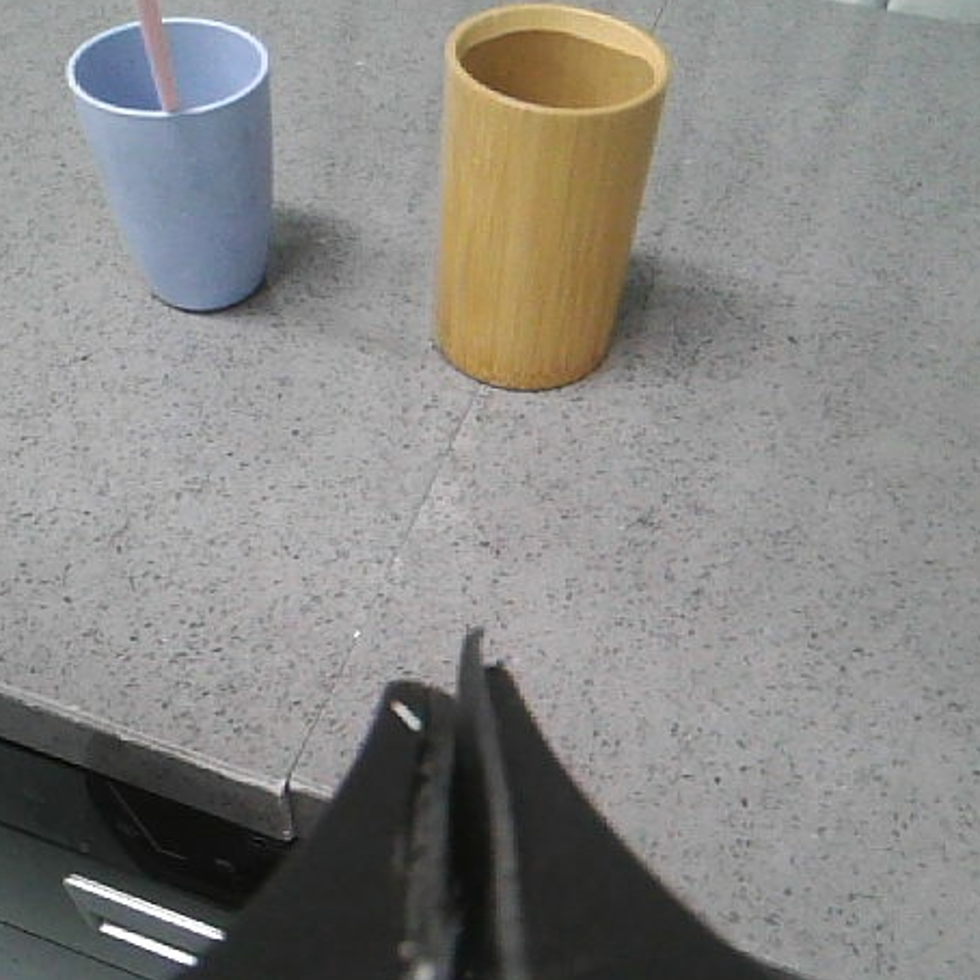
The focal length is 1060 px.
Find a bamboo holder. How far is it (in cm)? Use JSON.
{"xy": [555, 87], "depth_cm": 42.9}
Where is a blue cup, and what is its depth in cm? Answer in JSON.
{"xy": [186, 173], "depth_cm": 41.8}
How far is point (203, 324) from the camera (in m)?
0.480
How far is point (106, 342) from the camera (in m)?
0.471
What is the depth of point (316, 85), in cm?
62.7
